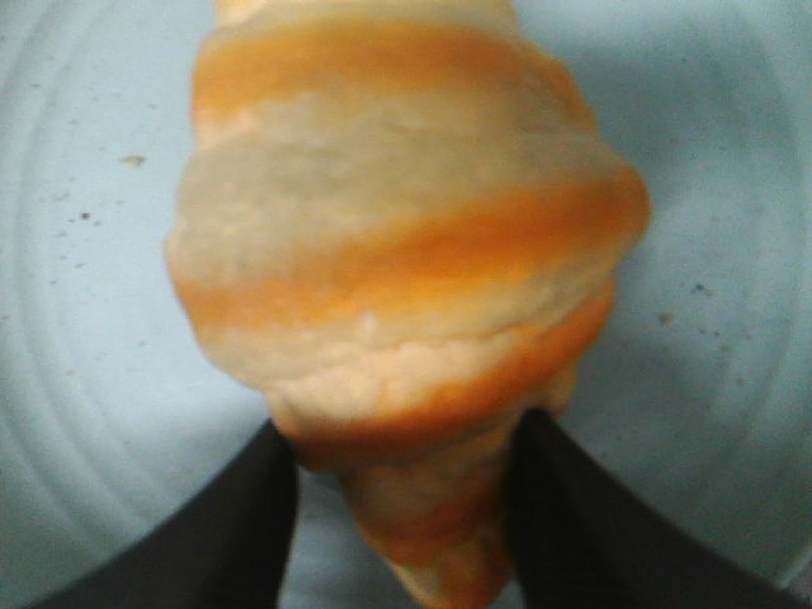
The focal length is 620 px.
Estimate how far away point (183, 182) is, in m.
0.097
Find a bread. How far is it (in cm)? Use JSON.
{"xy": [410, 215], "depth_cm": 8.5}
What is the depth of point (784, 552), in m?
0.124
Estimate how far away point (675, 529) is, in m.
0.076
